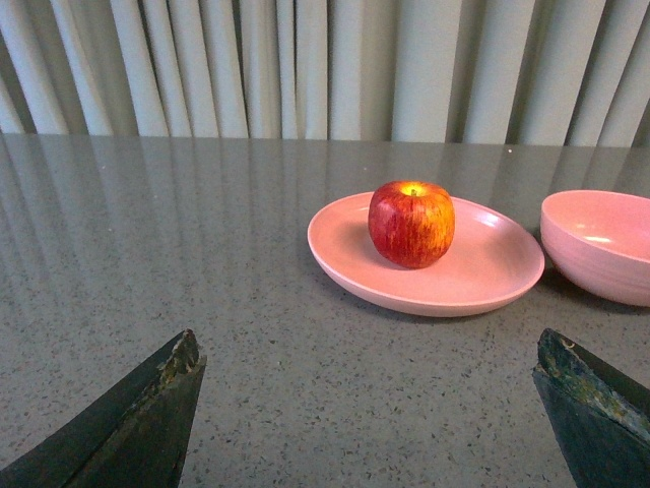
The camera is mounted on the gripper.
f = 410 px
Prompt: Where along the depth axis is the apple located at 412,223, counting from the camera?
Response: ~309 mm

Prompt: What's the length of the vector from the plate located at 488,275 to the apple located at 412,223?
Response: ~82 mm

Prompt: How far from the camera would you say the surface at 372,278 is?
Response: ~329 mm

Prompt: distance camera the surface at 634,54
Response: ~634 mm

Prompt: Is the gap between the camera and the plate located at 488,275 smaller than 670 mm? Reply YES or NO.
Response: YES

Prompt: The surface at 263,282 to the surface at 407,428, how far?
Response: ~164 mm

Prompt: Is it the case that the surface at 407,428 is closer to the camera than the surface at 263,282? Reply YES or NO.
Response: YES

